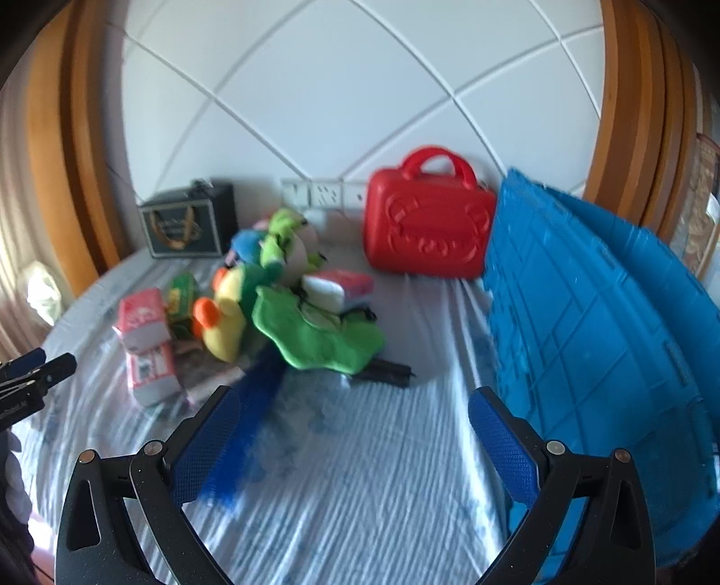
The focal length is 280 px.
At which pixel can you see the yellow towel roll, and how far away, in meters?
I don't see any yellow towel roll in this image.
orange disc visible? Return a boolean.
False
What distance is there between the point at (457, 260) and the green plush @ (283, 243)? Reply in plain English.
The Euclidean distance from the point at (457, 260) to the green plush @ (283, 243) measures 0.367 metres.
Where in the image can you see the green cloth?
(314, 338)
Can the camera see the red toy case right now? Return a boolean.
True
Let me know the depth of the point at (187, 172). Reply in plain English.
The range from the camera to the point at (187, 172) is 0.612 metres.
